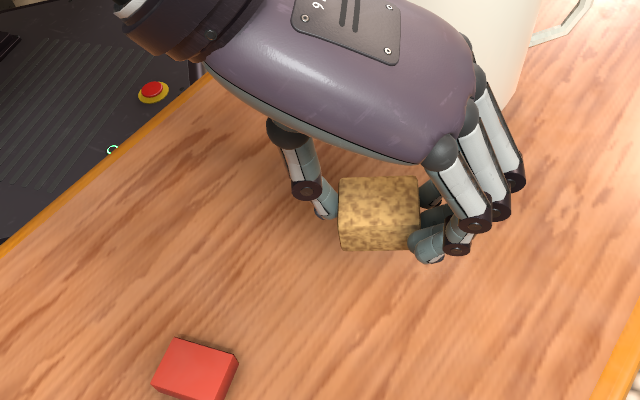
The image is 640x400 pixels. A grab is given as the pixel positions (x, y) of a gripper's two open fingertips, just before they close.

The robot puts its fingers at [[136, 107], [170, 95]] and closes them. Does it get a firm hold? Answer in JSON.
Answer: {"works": false, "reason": "slips"}

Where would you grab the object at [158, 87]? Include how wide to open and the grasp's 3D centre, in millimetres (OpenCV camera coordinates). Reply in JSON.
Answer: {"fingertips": [[135, 99], [171, 84]], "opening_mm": 59, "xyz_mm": [-255, -165, 847]}

